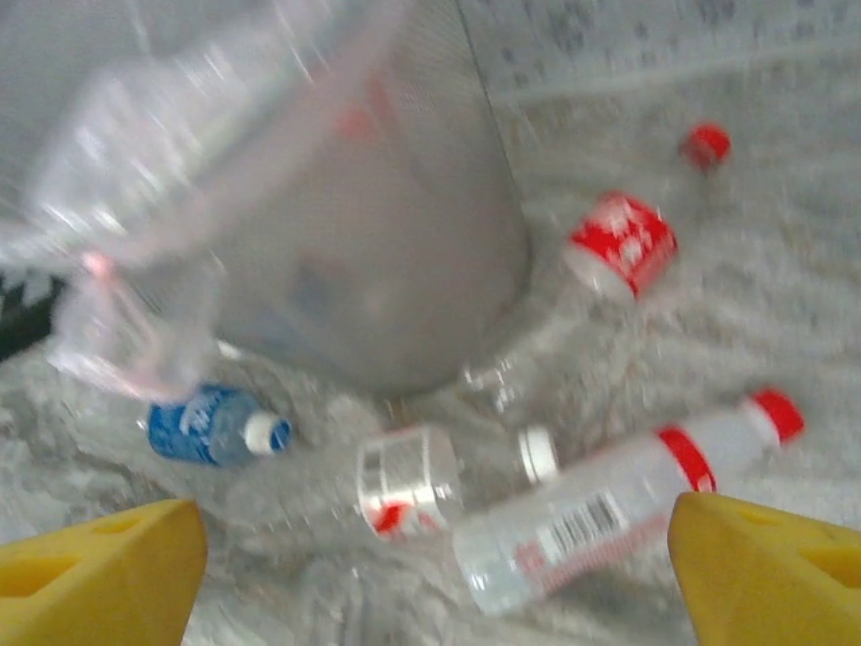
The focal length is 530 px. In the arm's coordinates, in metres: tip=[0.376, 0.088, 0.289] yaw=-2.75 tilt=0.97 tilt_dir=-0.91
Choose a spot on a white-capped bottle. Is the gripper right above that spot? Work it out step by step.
White-capped bottle: at (416, 485)
Spot straight below the gripper: (589, 568)
Offset right in the picture ≈ -0.093 m
Offset up in the picture ≈ 0.048 m
Picture right, in the arm's axes = (cos(yaw), sin(yaw)) = (cos(-2.75), sin(-2.75)) = (-0.924, -0.382)
Picture up, in the arm's axes = (-sin(yaw), cos(yaw)) = (0.382, -0.924)
Move = offset right × picture right + offset up × picture up = -0.093 × (-0.924, -0.382) + 0.048 × (0.382, -0.924) = (0.104, -0.009) m
New position = tip + move = (0.376, 0.088) + (0.104, -0.009) = (0.480, 0.079) m
Distance to move = √(0.104² + (-0.009)²) = 0.104 m
Lined up (within 0.02 m)? 0.104 ≥ 0.02, so no
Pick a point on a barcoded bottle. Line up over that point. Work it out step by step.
Barcoded bottle: at (606, 518)
Spot straight below the gripper: (589, 568)
Offset right in the picture ≈ 0.012 m
Offset up in the picture ≈ 0.023 m
Picture right, in the arm's axes = (cos(yaw), sin(yaw)) = (cos(-2.75), sin(-2.75)) = (-0.924, -0.382)
Picture up, in the arm's axes = (-sin(yaw), cos(yaw)) = (0.382, -0.924)
Move = offset right × picture right + offset up × picture up = 0.012 × (-0.924, -0.382) + 0.023 × (0.382, -0.924) = (-0.002, -0.026) m
New position = tip + move = (0.376, 0.088) + (-0.002, -0.026) = (0.374, 0.062) m
Distance to move = √((-0.002)² + (-0.026)²) = 0.026 m
Lined up already (within 0.02 m)? 0.026 ≥ 0.02, so no
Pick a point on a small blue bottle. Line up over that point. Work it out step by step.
Small blue bottle: at (209, 424)
Spot straight below the gripper: (589, 568)
Offset right in the picture ≈ -0.265 m
Offset up in the picture ≈ 0.107 m
Picture right, in the arm's axes = (cos(yaw), sin(yaw)) = (cos(-2.75), sin(-2.75)) = (-0.924, -0.382)
Picture up, in the arm's axes = (-sin(yaw), cos(yaw)) = (0.382, -0.924)
Move = offset right × picture right + offset up × picture up = -0.265 × (-0.924, -0.382) + 0.107 × (0.382, -0.924) = (0.286, 0.002) m
New position = tip + move = (0.376, 0.088) + (0.286, 0.002) = (0.662, 0.090) m
Distance to move = √(0.286² + 0.002²) = 0.286 m
Lined up already (within 0.02 m)? 0.286 ≥ 0.02, so no
